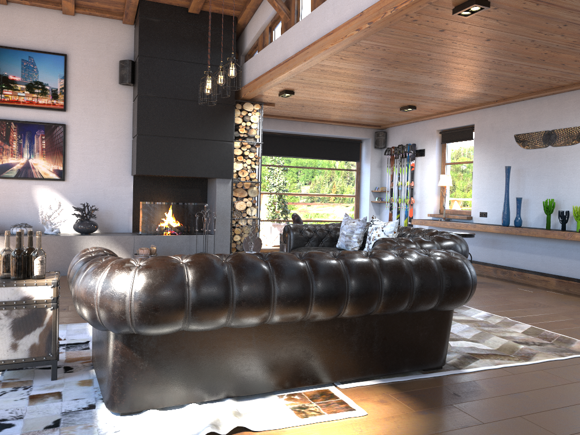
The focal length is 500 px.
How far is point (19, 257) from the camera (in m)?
2.958
